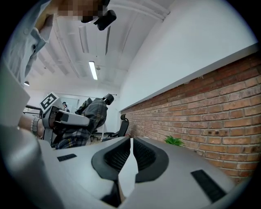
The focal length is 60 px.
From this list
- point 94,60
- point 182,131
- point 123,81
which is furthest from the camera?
point 123,81

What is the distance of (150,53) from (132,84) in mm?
988

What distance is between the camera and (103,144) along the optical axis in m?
0.068

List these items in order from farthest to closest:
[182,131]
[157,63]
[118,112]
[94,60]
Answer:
[118,112] > [94,60] > [157,63] > [182,131]

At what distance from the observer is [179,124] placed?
52.9 cm

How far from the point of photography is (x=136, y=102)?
1452 millimetres

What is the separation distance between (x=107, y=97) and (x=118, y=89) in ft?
14.190

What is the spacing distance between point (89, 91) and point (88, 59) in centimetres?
222.6

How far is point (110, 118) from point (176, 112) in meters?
3.891

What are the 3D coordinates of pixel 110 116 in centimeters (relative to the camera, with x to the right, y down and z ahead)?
(-136.6, 78.5, 391.3)

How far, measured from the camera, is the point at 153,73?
85.0 cm

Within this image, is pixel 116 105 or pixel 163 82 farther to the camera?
pixel 116 105

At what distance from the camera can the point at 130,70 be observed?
219.8 centimetres

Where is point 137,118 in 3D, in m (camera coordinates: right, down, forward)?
(0.192, 0.353, 1.528)

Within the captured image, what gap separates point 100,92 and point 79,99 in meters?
1.528

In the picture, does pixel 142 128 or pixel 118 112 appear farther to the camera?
pixel 118 112

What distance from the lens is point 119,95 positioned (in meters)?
4.108

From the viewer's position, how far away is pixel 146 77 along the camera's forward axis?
40.94 inches

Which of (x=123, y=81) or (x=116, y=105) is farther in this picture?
(x=116, y=105)

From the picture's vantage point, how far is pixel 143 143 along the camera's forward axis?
0.075m

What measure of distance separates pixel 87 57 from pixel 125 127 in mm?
3234

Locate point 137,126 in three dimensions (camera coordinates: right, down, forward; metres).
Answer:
(0.187, 0.558, 1.463)

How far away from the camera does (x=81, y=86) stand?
3587 mm
